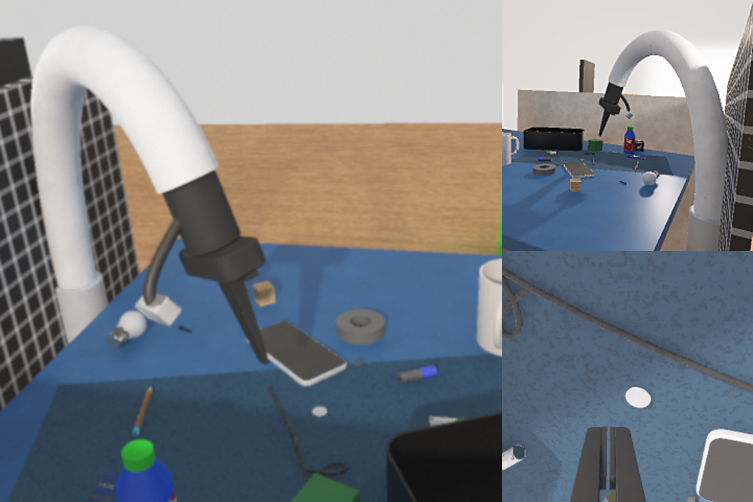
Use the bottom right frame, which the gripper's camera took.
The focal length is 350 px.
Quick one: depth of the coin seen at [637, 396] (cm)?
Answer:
~25.6 centimeters
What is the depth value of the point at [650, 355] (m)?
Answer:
~0.234 meters
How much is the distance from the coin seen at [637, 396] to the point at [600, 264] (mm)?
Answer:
~99 millimeters
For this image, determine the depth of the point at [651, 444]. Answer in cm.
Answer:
~28.6 centimeters
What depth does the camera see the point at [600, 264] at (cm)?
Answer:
~20.4 centimeters
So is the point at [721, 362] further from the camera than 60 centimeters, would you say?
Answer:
No
